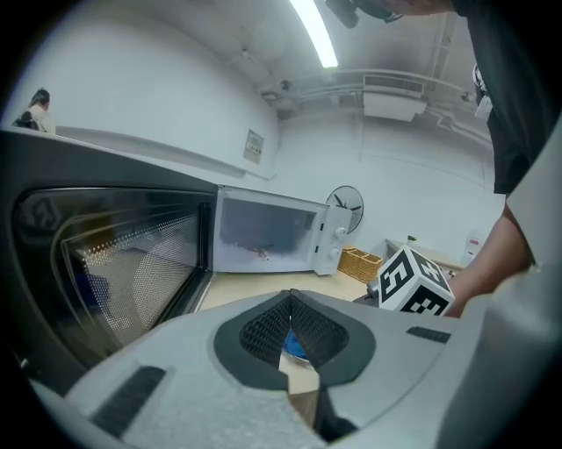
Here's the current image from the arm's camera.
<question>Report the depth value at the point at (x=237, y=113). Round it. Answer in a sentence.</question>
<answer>The point at (x=237, y=113) has a depth from the camera of 69 inches.</answer>
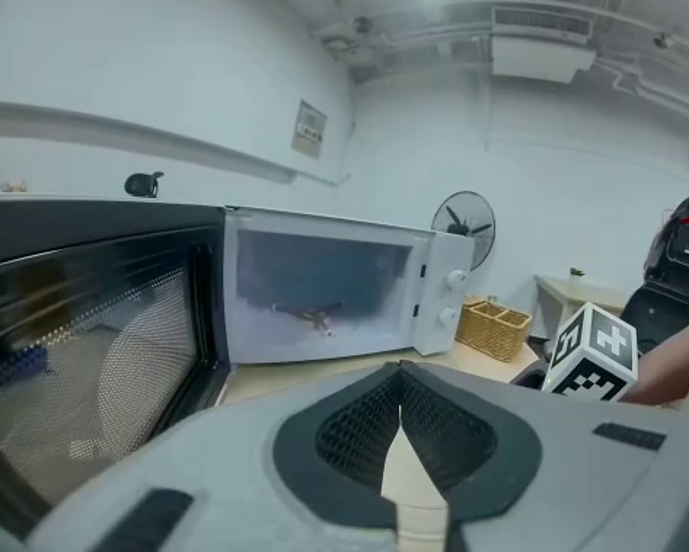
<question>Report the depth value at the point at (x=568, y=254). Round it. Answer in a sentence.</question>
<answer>The point at (x=568, y=254) has a depth from the camera of 57 inches.</answer>
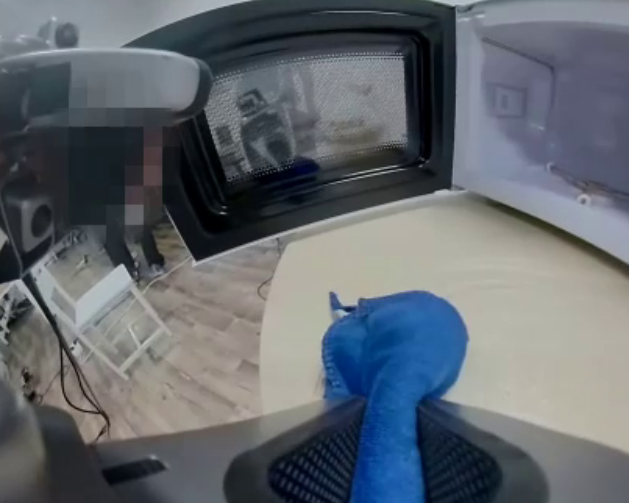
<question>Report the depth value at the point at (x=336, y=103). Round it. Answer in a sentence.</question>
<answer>The point at (x=336, y=103) has a depth from the camera of 10 inches.</answer>
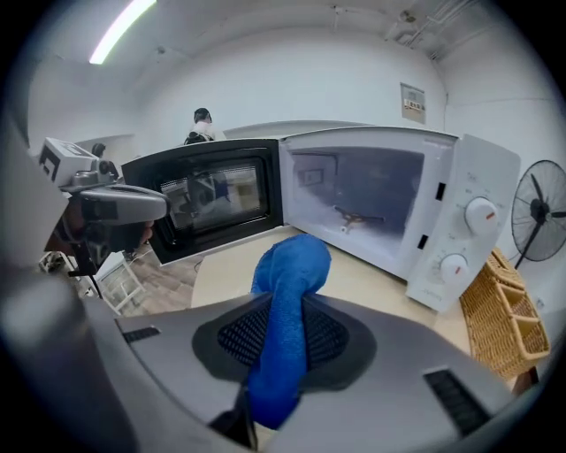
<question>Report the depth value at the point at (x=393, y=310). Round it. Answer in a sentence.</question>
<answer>The point at (x=393, y=310) has a depth from the camera of 6 inches.</answer>
